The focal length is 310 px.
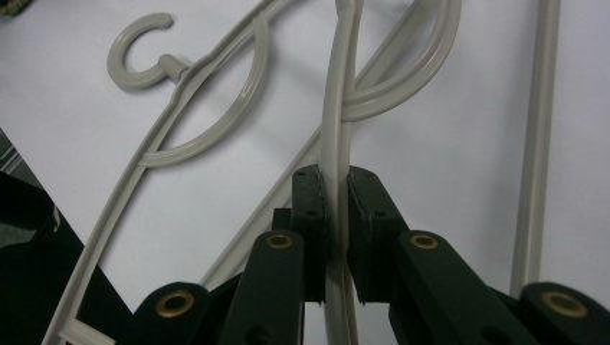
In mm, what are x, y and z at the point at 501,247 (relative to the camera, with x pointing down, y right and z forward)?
(32, 86, 135)

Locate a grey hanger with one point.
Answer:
(338, 130)

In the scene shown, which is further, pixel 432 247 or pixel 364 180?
pixel 364 180

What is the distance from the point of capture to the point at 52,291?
0.242 metres

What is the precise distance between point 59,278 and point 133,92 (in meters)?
0.167

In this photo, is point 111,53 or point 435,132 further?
point 111,53

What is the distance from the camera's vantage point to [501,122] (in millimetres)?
150

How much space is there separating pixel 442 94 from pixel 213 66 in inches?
5.54

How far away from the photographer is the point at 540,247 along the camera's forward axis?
0.420 feet

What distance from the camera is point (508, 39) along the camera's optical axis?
0.160m

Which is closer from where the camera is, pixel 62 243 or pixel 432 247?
pixel 432 247

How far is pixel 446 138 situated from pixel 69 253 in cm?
32.2

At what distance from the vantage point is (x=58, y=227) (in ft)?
1.060

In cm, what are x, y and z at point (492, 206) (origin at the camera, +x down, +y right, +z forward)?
(1.5, 8.6, 14.1)

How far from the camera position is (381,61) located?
0.566 ft

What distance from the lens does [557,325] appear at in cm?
5.0

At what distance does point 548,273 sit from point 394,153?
0.080 m

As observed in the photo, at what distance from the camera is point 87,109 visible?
0.223m
